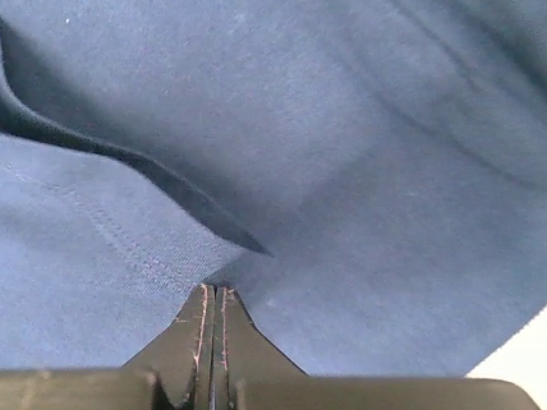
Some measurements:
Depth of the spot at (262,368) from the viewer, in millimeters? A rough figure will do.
around 83 millimetres
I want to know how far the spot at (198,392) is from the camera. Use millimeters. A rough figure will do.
around 71 millimetres
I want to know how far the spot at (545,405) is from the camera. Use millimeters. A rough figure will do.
around 185 millimetres
